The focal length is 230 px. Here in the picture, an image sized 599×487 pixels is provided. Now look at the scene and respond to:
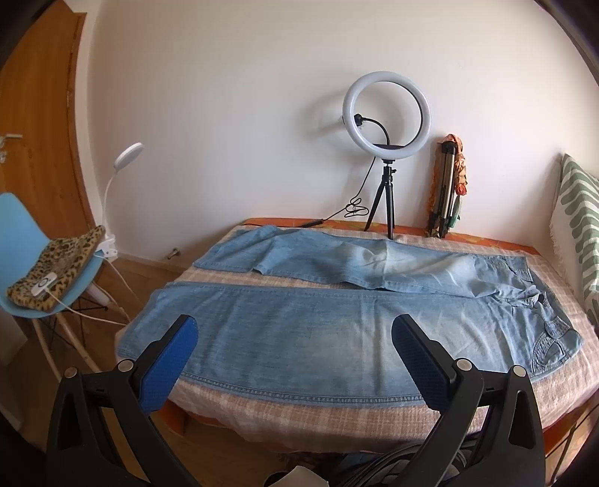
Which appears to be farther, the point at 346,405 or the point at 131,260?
the point at 131,260

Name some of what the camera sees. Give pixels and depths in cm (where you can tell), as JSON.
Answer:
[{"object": "folded tripod", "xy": [444, 191], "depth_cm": 55.9}, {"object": "ring light", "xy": [387, 112]}, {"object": "blue chair", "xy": [23, 240]}, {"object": "light blue denim pants", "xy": [299, 330], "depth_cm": 35.5}, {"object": "bed", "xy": [337, 416], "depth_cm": 22.4}]

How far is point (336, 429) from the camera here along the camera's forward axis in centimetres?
21.0

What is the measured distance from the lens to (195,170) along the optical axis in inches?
32.78

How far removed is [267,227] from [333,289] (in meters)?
0.322

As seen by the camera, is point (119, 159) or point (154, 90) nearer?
point (119, 159)

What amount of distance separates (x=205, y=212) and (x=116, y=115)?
0.819 m

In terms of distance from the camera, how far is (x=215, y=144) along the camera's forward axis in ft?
2.489

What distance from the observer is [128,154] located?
0.419 meters

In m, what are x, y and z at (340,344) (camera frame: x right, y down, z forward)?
(0.067, 0.142, 0.323)

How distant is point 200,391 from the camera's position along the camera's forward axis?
0.865ft

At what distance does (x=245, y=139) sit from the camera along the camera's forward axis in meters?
0.721

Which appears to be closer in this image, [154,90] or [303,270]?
[303,270]

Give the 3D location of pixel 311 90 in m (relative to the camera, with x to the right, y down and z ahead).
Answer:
(0.047, -0.482, 0.585)

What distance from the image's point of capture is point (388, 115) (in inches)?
21.70

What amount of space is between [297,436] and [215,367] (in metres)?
0.153

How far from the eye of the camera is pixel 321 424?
0.713ft

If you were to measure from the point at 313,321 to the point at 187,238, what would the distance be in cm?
85.9
